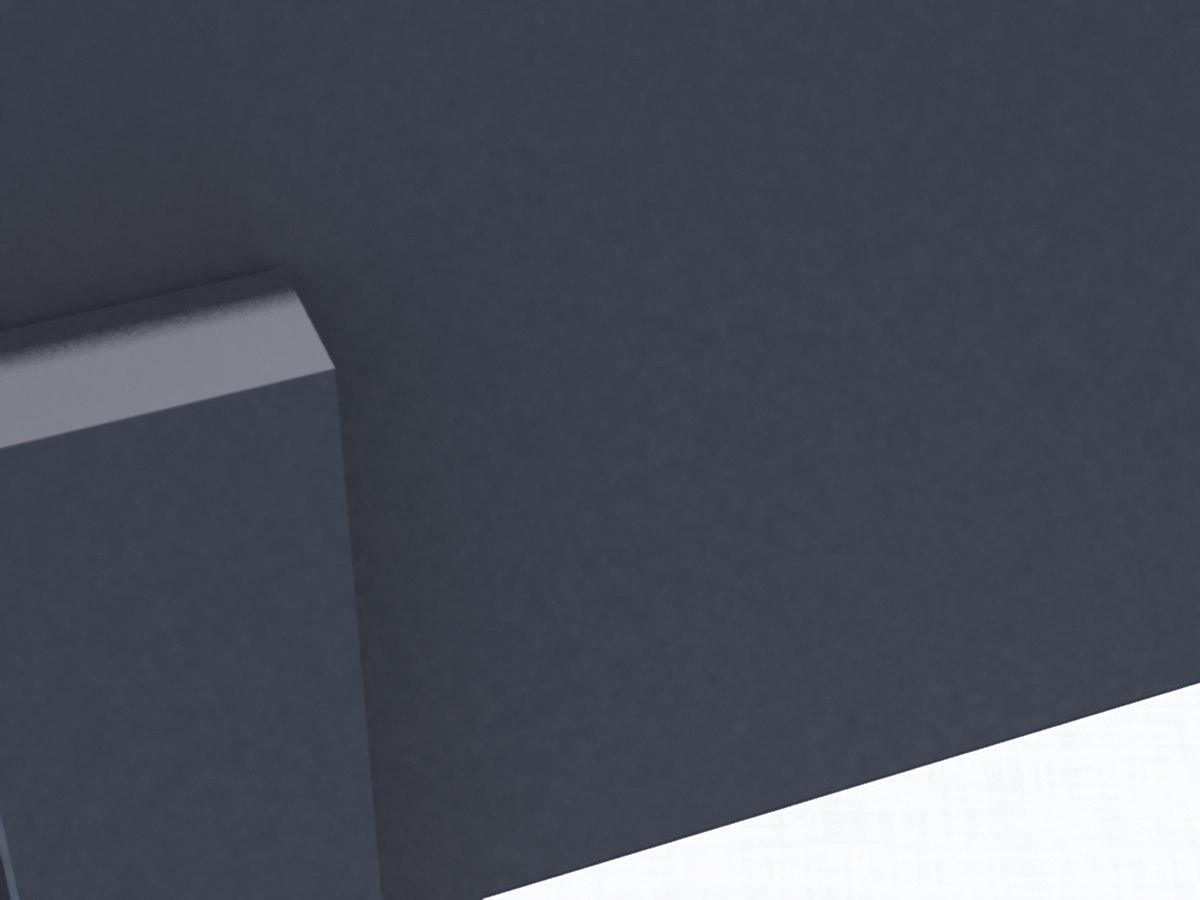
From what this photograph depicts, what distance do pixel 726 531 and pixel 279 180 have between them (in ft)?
0.366

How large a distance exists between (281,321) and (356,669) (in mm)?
57

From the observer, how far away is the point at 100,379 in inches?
13.95

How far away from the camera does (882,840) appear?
2.177 ft

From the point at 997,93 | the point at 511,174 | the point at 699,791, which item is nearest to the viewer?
the point at 511,174

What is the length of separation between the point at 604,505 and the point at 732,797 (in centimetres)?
8.2

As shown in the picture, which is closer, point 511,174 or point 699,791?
point 511,174

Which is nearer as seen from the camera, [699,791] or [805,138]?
[805,138]

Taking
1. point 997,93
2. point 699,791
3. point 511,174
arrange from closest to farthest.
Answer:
1. point 511,174
2. point 997,93
3. point 699,791

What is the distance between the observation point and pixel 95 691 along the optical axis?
1.229 feet

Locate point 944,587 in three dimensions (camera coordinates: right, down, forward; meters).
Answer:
(0.061, 0.024, 0.471)

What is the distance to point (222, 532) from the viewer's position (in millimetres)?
366

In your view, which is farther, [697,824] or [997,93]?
[697,824]

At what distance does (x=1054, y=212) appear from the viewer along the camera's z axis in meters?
0.426

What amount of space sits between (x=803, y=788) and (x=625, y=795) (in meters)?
0.037

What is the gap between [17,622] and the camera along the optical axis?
36.2 cm

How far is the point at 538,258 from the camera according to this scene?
0.392m

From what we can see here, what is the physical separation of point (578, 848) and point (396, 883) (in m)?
0.034

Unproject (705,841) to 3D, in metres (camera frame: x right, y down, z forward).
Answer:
(0.026, 0.098, 0.664)

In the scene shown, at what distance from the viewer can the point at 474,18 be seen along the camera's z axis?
363 millimetres

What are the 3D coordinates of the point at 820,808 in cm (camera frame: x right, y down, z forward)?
(5.6, 9.1, 67.2)

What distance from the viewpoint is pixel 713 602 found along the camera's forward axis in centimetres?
45.1

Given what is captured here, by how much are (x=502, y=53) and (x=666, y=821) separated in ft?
0.553
